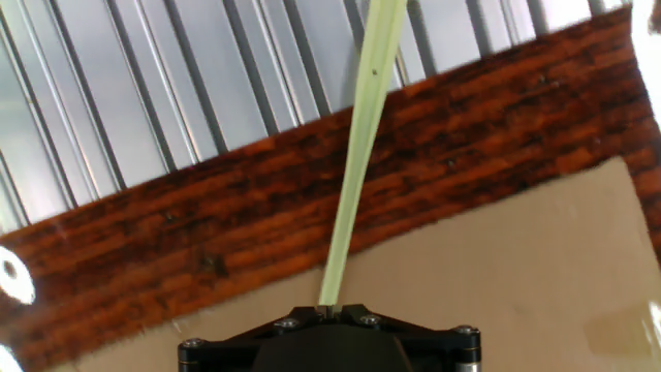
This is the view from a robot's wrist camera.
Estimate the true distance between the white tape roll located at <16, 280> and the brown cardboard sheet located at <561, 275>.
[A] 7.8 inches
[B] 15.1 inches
B

